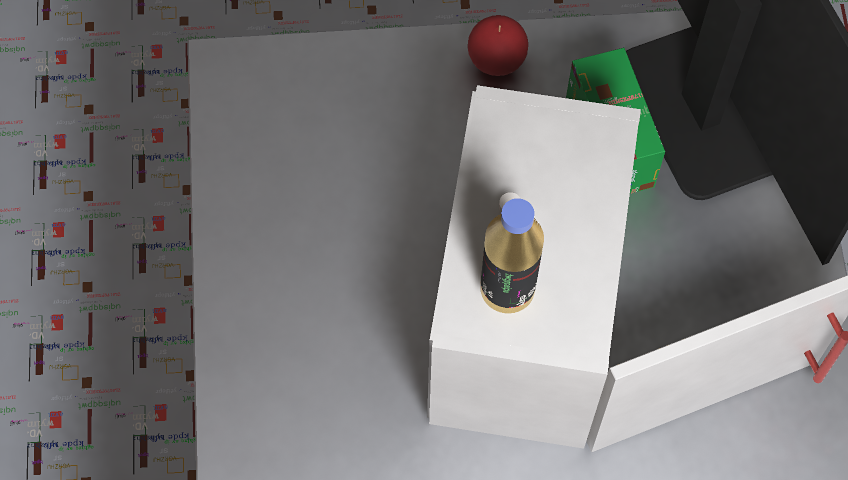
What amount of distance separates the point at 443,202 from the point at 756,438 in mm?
455

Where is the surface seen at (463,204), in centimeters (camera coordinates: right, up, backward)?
(4.1, 3.7, -174.6)

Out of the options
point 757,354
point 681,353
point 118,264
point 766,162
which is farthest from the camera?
point 118,264

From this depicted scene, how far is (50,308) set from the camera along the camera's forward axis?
2.76m

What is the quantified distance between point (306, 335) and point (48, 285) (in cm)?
95.7

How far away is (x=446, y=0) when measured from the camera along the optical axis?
300.5cm

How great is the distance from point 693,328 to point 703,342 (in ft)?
0.89

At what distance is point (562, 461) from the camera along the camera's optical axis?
1888mm

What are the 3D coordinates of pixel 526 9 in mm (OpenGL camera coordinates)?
(181, 408, -2998)

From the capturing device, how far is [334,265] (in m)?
1.98

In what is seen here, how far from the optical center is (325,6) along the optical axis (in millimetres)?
2997

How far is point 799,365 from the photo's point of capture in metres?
1.91

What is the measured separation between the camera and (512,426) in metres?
1.86

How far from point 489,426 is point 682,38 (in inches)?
22.28

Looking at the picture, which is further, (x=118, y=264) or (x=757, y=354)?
(x=118, y=264)

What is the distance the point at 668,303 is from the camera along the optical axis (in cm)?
196.7

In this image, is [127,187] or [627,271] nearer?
[627,271]
